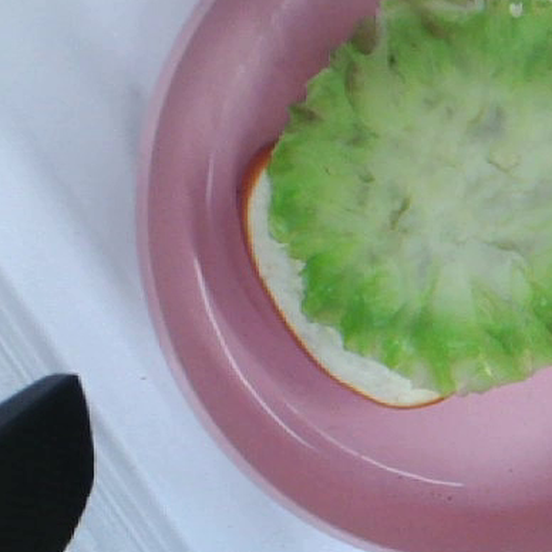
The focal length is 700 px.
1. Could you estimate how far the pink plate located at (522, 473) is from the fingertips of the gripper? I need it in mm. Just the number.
139
